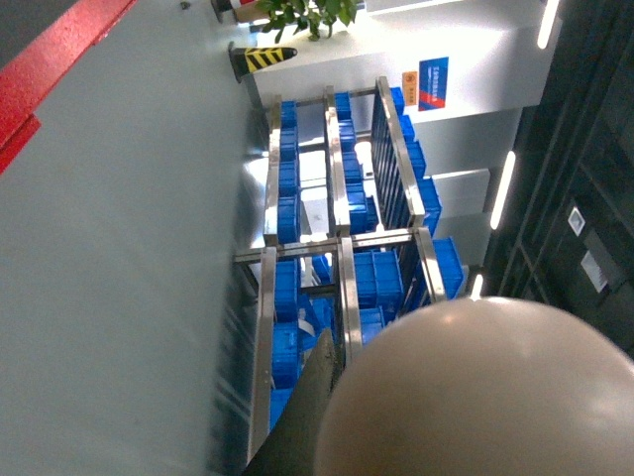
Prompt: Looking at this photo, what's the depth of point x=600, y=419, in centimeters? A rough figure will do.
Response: 7 centimeters

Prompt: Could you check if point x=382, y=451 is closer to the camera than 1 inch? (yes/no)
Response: no

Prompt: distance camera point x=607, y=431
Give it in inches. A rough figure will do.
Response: 3 inches

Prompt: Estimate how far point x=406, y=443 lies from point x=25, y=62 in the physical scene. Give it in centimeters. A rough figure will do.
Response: 31 centimeters

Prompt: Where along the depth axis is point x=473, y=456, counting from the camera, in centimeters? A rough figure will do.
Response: 7 centimeters

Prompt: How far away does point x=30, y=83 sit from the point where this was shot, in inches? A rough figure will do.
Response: 10 inches

